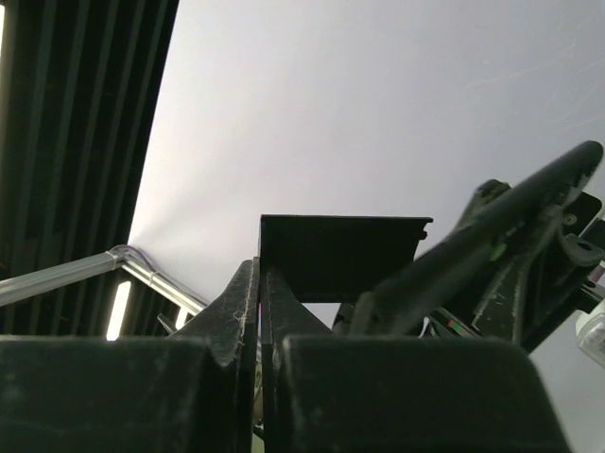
- spatial distance point (182, 210) to point (542, 40) (millimeters): 663
- point-to-point distance point (379, 28)–point (69, 43) (millimeters): 1804
- depth reading for point (182, 210) (millimeters): 842
- sensor-to-point (53, 194) distance (millimeters): 2040
- point (379, 28) camera depth (millimeters): 616
- camera range to point (69, 43) (millimeters): 1827
